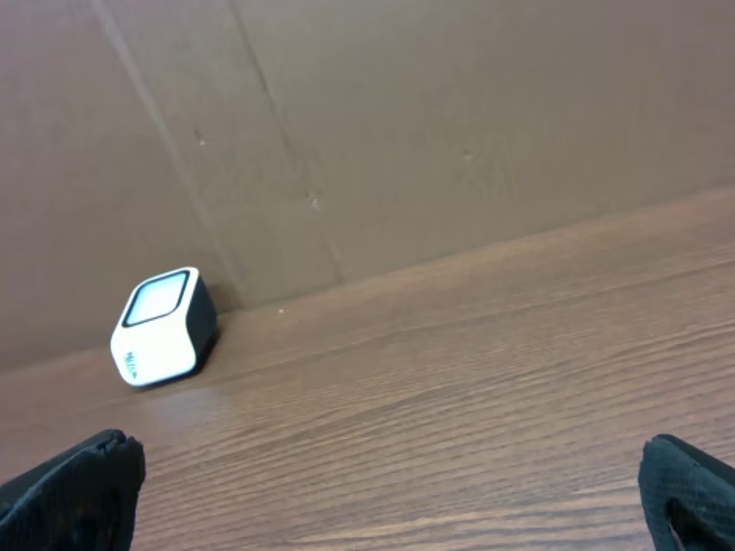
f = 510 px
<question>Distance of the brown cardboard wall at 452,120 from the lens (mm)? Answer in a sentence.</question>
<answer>The camera depth at the brown cardboard wall at 452,120 is 565 millimeters.</answer>
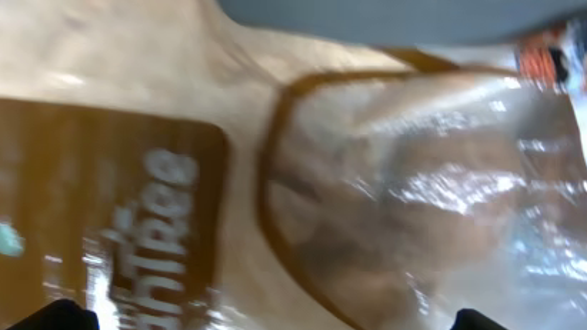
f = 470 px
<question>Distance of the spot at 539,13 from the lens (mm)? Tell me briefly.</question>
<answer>The camera depth at the spot at 539,13 is 150 millimeters.</answer>
